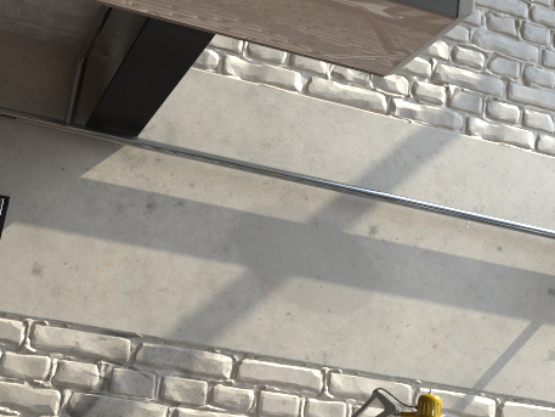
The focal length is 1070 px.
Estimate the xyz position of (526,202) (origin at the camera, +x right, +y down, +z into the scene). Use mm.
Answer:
(794, -19, 3409)

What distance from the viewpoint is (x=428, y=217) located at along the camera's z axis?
3282 mm

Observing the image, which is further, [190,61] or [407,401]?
[407,401]

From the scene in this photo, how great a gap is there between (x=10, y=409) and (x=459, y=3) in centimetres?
233

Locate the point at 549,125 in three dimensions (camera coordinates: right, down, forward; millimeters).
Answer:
(899, -271, 3503)

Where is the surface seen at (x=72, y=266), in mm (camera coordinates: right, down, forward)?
(-540, 150, 2903)

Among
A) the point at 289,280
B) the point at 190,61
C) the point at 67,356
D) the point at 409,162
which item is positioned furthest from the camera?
the point at 409,162

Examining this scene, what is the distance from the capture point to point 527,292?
334 centimetres

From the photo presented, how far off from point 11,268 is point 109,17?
2.28ft

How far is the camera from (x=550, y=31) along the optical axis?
11.8 ft

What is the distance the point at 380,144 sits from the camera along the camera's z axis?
3284mm

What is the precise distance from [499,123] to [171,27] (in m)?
1.51

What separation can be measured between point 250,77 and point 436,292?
0.85 meters

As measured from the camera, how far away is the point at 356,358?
122 inches

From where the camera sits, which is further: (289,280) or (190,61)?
(289,280)

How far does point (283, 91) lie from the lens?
10.5ft

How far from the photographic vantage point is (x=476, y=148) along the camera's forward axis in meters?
3.39

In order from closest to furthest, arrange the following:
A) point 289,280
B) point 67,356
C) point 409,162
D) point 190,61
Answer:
1. point 190,61
2. point 67,356
3. point 289,280
4. point 409,162

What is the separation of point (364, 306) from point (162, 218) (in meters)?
0.64

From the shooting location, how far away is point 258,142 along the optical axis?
3152 mm

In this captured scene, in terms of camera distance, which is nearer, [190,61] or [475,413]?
[190,61]

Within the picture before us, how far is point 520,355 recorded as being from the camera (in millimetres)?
3283

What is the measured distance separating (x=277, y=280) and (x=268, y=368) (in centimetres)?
25
